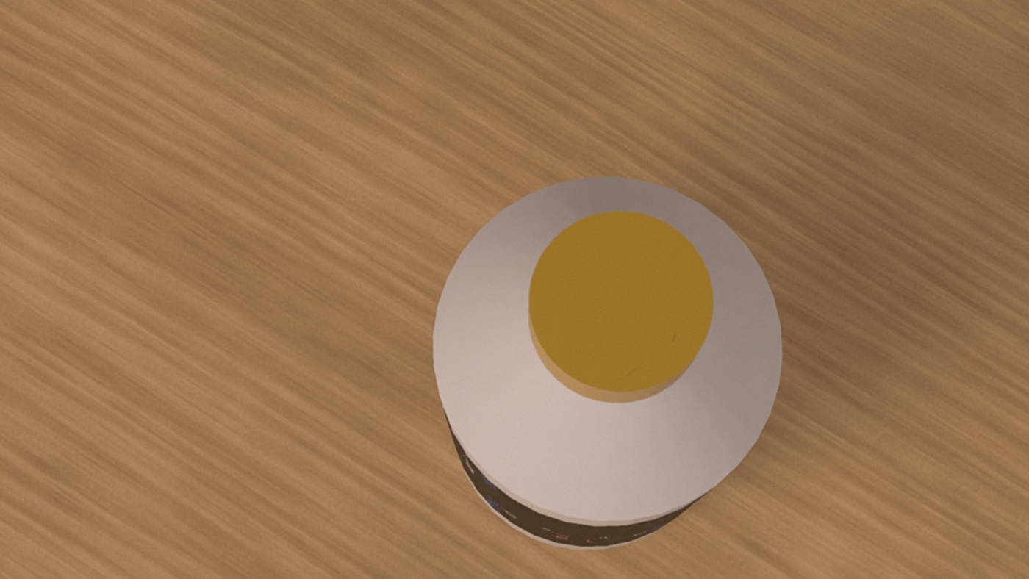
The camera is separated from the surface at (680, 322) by 0.276 m.
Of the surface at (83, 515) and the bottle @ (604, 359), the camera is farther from the surface at (83, 515).
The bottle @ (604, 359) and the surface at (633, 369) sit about 0.005 m from each other.
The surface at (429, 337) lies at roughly 0.417 m from the camera.
